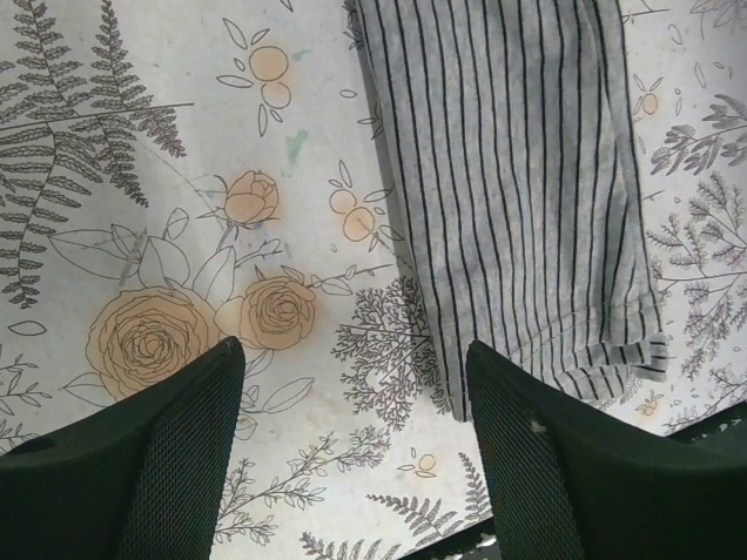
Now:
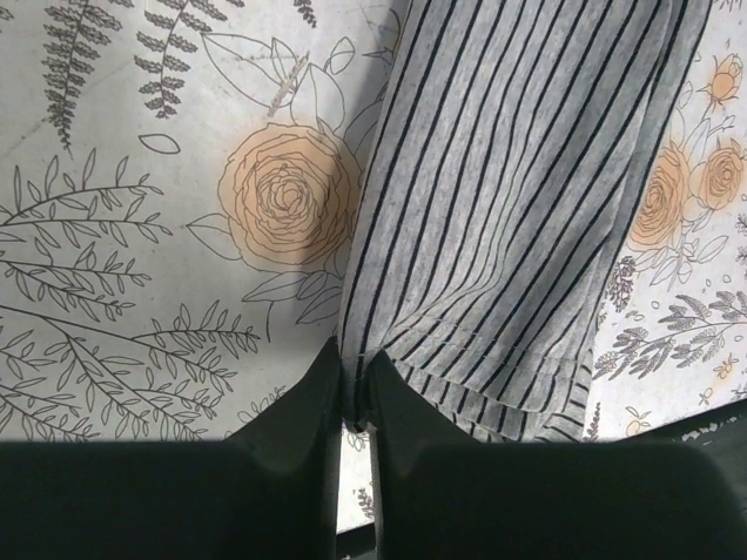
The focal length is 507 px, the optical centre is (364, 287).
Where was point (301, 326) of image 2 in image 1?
hidden
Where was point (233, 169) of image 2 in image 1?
[96, 335]
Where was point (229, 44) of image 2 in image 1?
[74, 238]
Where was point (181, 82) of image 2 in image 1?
[37, 277]
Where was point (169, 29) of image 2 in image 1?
[19, 239]
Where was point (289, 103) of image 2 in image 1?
[136, 272]
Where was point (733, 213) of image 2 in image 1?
hidden
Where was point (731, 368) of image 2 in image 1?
[656, 403]
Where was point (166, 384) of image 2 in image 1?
hidden
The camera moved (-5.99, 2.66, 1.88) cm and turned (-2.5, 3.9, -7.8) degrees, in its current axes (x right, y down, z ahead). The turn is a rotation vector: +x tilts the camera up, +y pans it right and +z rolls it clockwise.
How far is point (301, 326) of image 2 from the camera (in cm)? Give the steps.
Match in image 1: hidden, so can't triangulate
Estimated depth ≈ 14.8 cm
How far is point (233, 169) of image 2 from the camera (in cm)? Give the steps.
Match in image 1: (96, 335)
Lens distortion: small
Corrected for the turn = (96, 335) rotated by (2.5, -3.9, 7.8) degrees = (48, 274)
Disparity in x = 48 - 233 = -185 px
Pixels from centre = 48 - 364 = -316 px
Depth = (focal length * move right - pixels from centre * move ahead) / disparity = (507 * (-5.99) - (-316) * 1.88) / (-185) = (-3036.93 - (-594.08)) / (-185) = -2442.85 / (-185) = 13.2 cm
